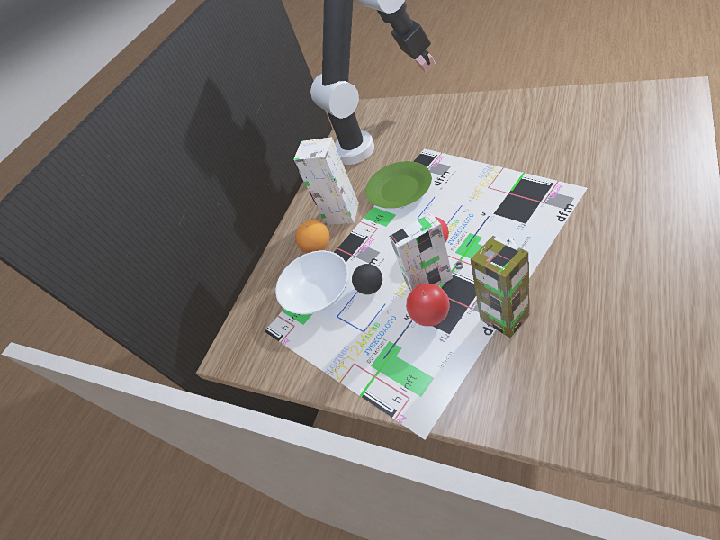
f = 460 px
> Which would the camera see as farther away: point (525, 315) or the plate at (399, 184)?
the plate at (399, 184)
> Range to the ball at (367, 279)?
0.946 m
> I'd like to know how much farther point (410, 174) is than point (631, 518) from where the camera is.
0.848 m
> From the camera, how far is the box at (422, 253)?
0.865 m
> Could you figure out which of point (709, 180) and point (189, 499) is farther away?
point (189, 499)
> Estimate, in the real 3D scene, the distance from point (366, 270) to the box at (422, 253).
0.140 m
> What depth would a depth sensor at the camera report for point (287, 292)?
1.040 m
